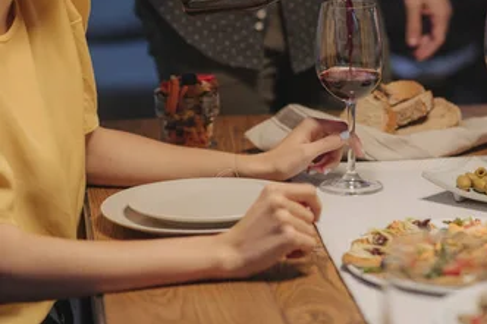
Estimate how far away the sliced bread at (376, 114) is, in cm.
262.5
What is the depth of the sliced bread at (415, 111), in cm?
261.8
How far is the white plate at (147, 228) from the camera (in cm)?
214.7
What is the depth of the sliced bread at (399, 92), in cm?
263.8
